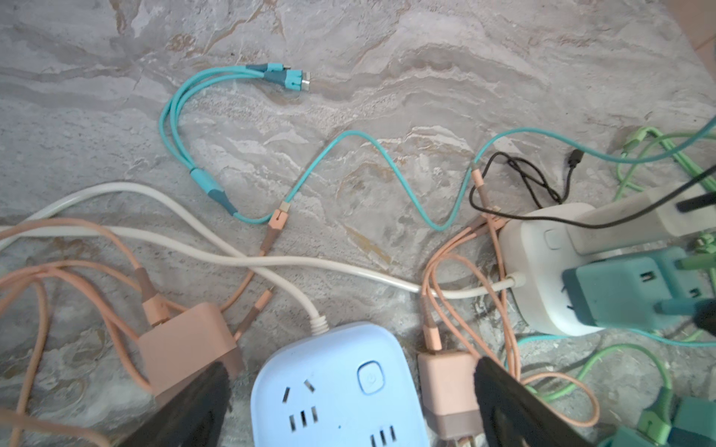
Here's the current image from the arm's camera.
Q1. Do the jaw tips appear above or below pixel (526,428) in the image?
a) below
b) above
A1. b)

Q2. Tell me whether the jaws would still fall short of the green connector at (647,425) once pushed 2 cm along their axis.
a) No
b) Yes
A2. b)

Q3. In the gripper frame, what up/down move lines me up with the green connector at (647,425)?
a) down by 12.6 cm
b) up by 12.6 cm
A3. a)

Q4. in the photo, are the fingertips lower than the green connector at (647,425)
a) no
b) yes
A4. a)

